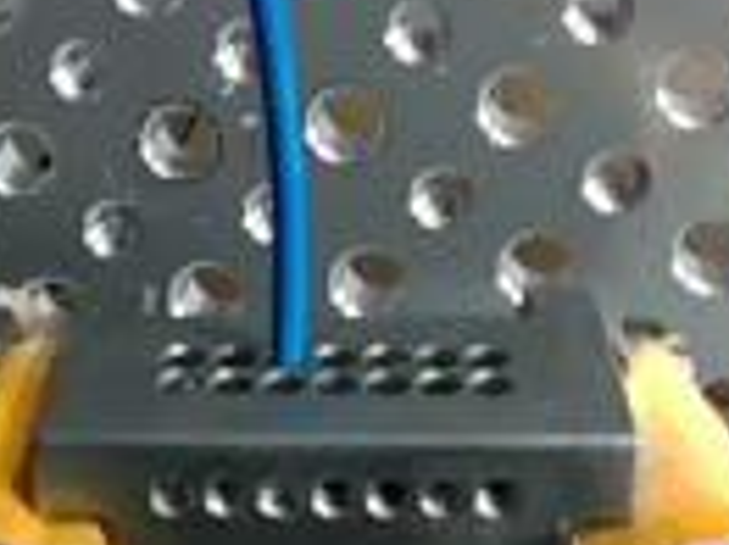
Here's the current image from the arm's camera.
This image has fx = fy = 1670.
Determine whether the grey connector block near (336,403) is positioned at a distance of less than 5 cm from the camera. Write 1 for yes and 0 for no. 0
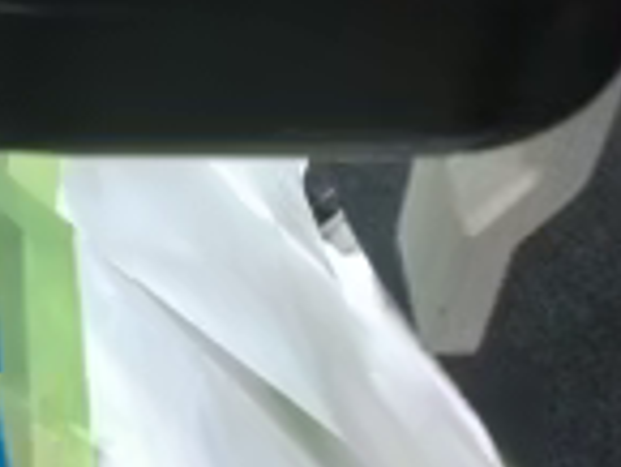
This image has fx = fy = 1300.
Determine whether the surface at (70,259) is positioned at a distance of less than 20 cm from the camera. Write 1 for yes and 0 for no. 0
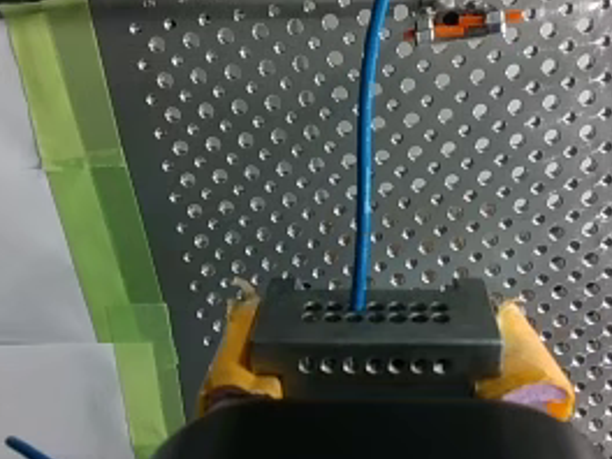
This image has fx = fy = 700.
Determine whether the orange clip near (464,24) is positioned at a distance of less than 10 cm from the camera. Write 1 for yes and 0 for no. 0
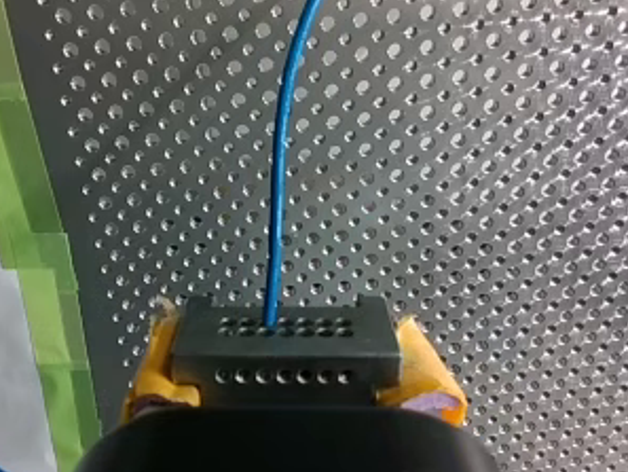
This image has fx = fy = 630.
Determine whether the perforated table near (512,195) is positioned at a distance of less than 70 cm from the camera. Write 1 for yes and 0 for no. 1
